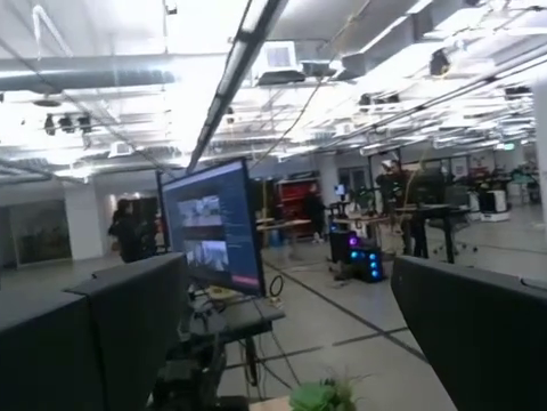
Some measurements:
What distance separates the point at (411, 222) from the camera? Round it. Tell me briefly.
About 542cm from the camera.
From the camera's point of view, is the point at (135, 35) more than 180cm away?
Yes
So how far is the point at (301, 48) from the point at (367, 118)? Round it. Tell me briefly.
I'd say 187cm.
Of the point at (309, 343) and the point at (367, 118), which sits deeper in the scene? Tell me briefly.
The point at (367, 118) is the farther one.
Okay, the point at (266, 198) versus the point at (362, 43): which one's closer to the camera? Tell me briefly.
The point at (362, 43), by the look of it.
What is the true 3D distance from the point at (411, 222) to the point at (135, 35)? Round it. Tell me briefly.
Straight line: 428cm.
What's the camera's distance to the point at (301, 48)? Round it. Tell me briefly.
The camera is 415cm from the point at (301, 48).
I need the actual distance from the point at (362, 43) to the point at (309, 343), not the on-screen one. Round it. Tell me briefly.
~337cm
